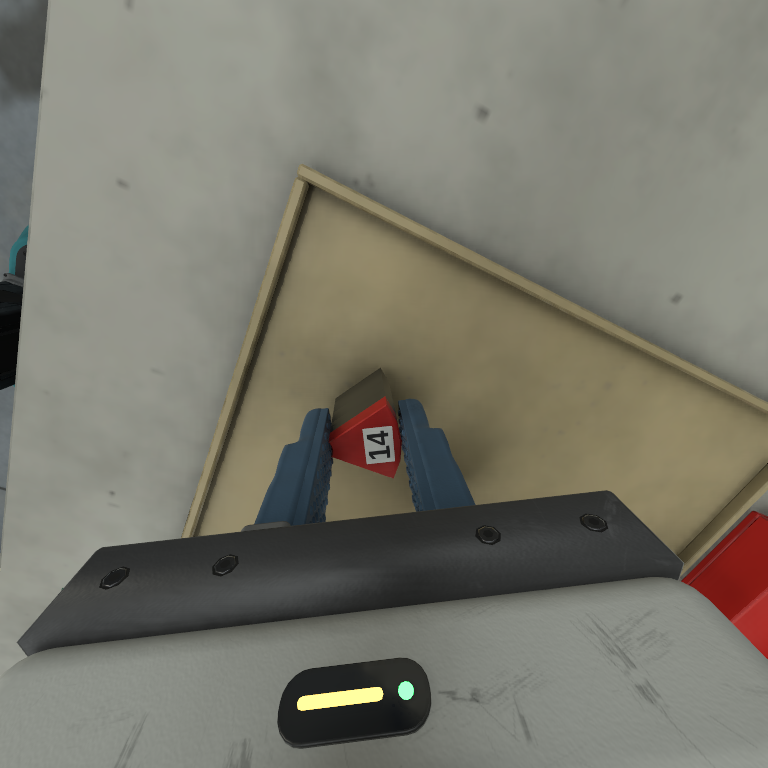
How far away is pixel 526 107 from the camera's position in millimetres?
147

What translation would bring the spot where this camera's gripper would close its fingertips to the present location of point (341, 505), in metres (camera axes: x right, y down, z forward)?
(-0.017, 0.056, 0.049)

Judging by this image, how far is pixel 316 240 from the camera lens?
156 mm

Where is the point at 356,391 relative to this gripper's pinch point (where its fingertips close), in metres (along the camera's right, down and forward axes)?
(-0.005, -0.014, 0.008)

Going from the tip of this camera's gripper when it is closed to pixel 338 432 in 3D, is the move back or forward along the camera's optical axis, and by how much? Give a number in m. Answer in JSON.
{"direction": "back", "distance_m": 0.019}

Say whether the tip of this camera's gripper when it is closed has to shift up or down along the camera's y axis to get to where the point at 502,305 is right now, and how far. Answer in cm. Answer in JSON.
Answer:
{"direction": "up", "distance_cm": 5.7}

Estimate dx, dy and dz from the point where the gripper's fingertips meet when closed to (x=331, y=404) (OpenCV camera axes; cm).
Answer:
(-2.0, -0.7, 2.3)

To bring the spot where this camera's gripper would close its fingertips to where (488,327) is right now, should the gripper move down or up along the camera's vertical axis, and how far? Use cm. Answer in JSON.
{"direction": "up", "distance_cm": 4.7}

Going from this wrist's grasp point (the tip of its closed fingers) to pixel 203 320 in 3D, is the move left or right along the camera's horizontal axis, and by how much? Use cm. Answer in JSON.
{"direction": "left", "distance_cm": 8.1}

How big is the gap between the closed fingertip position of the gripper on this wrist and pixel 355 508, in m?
0.077

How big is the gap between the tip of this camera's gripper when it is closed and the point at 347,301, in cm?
5.8

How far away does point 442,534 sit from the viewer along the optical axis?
6.8cm

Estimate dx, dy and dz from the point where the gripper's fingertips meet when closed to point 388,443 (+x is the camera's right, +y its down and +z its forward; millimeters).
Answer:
(10, 6, -20)

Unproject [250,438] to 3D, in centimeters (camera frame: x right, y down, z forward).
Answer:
(-7.3, 3.0, 19.1)

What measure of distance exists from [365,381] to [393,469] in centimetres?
4.8

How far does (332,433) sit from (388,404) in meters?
0.027

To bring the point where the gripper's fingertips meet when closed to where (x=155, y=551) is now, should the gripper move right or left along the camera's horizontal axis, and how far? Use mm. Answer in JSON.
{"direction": "left", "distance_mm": 38}

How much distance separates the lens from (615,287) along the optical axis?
0.582 ft

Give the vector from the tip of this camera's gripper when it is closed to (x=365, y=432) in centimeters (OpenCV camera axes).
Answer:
(0.1, 0.2, -2.2)

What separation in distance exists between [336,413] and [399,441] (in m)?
0.036
